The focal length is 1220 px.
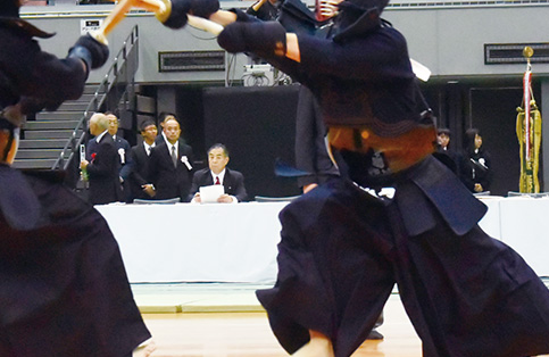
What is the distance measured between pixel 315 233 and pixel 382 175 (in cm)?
46

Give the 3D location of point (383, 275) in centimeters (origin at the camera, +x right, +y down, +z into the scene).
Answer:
(50, 45, 569)

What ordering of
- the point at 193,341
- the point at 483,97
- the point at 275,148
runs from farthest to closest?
the point at 483,97 → the point at 275,148 → the point at 193,341

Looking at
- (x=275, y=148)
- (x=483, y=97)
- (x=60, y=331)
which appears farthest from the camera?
(x=483, y=97)

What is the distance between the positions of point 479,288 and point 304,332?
0.82m

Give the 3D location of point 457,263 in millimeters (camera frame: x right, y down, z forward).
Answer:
(816, 377, 5531)

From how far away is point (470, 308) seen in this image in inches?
217

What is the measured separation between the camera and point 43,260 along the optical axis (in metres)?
4.95

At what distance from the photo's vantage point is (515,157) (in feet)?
71.8

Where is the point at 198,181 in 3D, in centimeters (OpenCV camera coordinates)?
(-87, 3, 1398)

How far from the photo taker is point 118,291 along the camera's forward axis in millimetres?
5103

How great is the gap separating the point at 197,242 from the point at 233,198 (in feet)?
2.16

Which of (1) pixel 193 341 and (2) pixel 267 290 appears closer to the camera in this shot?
(2) pixel 267 290

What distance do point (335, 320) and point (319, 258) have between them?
0.28 m

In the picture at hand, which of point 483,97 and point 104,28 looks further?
point 483,97

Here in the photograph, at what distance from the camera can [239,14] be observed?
5.57 meters

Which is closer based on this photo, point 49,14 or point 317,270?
point 317,270

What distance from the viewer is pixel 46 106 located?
5157 mm

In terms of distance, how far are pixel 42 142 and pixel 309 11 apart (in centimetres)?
1204

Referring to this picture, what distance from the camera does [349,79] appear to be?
5.46 metres

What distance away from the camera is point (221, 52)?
18.7 metres

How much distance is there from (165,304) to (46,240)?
604 cm

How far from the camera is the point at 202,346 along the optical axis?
26.9 feet
